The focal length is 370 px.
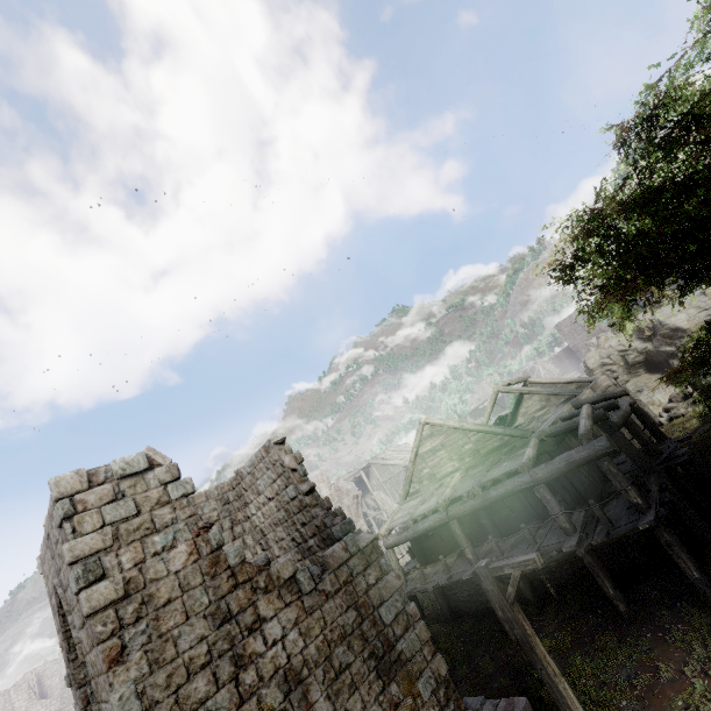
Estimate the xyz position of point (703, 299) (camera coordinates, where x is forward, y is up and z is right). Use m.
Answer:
(27.20, 4.02, 25.80)

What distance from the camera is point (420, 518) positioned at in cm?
1690

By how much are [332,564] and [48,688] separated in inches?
3233

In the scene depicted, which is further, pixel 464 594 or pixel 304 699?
pixel 464 594

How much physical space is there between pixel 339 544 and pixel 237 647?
299 centimetres

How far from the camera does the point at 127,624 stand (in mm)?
6178

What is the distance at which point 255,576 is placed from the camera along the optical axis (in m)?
7.66

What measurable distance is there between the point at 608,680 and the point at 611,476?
5.35 metres

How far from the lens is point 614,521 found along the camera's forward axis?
1169 cm

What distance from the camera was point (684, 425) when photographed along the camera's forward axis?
2271 cm

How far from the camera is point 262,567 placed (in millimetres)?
7836

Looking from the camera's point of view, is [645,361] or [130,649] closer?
[130,649]

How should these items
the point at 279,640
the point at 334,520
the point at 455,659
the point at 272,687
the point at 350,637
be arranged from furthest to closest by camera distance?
the point at 455,659, the point at 334,520, the point at 350,637, the point at 279,640, the point at 272,687

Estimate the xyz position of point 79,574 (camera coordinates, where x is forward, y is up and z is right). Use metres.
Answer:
(6.18, -3.65, -4.56)

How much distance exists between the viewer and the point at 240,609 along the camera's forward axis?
717cm

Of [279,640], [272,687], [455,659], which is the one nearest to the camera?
[272,687]

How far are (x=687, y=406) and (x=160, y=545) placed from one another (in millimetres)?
30570

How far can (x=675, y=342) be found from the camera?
91.2 ft

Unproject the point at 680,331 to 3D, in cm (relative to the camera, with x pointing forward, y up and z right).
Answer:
(2714, 169, 2403)

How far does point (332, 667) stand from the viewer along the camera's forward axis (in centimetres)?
744

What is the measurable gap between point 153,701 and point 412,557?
725 inches

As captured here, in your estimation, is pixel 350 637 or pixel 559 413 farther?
pixel 559 413

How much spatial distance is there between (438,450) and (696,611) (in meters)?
10.3
